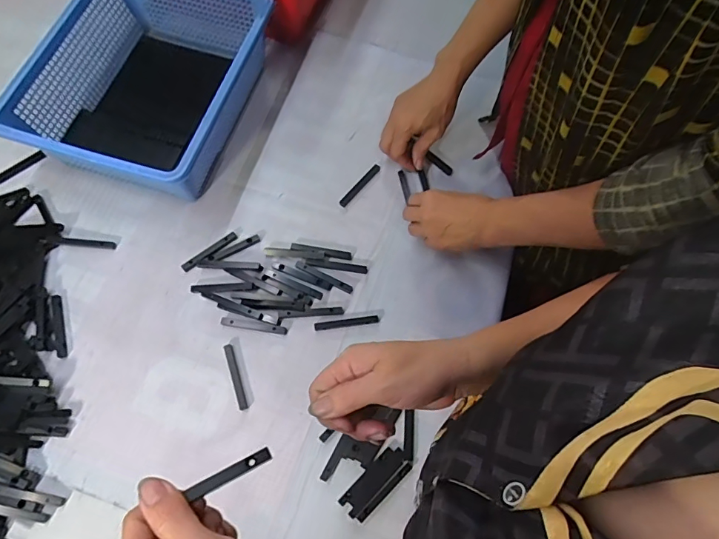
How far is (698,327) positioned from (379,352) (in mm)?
188

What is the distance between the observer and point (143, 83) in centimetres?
63.7

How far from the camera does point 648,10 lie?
0.270m

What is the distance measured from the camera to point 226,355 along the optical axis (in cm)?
52.9

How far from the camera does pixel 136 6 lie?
667 millimetres

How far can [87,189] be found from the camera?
0.615 m

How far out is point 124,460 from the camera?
493 millimetres

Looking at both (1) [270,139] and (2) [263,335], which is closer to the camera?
(2) [263,335]

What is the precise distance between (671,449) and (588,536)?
0.053m

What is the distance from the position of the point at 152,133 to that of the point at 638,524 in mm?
642

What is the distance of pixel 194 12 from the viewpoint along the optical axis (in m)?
0.658

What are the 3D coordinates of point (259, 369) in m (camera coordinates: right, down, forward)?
(-0.115, 0.115, 0.526)

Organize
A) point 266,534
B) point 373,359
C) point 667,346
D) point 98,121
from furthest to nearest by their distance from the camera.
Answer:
1. point 98,121
2. point 266,534
3. point 373,359
4. point 667,346

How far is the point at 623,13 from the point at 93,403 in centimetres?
60.5

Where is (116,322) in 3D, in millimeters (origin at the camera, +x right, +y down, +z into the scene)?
(-289, 64, 554)

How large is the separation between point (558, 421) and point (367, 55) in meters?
0.620

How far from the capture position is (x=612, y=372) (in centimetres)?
22.5

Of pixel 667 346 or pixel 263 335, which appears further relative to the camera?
pixel 263 335

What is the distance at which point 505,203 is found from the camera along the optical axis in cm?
47.0

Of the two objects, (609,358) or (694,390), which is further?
(609,358)

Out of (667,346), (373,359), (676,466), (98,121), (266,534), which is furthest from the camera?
(98,121)

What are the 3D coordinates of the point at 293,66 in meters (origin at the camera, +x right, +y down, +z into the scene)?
(-0.095, -0.297, 0.681)

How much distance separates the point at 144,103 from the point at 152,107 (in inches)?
0.44
